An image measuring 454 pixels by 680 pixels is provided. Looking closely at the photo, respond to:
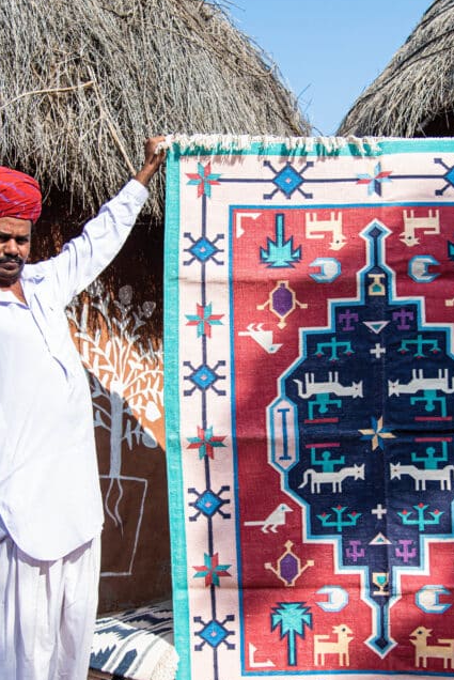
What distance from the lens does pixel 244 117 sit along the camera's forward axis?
4776 mm

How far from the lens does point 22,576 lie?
2875mm

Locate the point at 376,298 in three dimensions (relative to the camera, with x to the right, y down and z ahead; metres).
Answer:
(0.55, -0.15, 3.47)

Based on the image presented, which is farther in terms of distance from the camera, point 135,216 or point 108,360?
point 108,360

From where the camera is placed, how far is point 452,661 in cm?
323

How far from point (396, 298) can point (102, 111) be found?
154 centimetres

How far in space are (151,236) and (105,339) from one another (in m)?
0.54

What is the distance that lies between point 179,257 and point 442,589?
1.53m

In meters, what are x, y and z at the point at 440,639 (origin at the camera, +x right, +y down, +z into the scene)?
(0.75, 1.06, 3.25)

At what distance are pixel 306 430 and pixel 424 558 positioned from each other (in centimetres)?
63

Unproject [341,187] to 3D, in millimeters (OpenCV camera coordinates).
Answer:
(424, -561, 3541)

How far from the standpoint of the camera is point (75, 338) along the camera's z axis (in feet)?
13.8

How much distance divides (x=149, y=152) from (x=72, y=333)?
3.40ft

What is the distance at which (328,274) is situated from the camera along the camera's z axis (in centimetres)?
349

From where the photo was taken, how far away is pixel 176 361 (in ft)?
11.3

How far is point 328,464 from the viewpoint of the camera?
3392 mm

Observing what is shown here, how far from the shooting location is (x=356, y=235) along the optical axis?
351 cm

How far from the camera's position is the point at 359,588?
3.32 metres

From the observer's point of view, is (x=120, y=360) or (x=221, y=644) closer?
(x=221, y=644)

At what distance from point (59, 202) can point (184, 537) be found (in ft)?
5.46
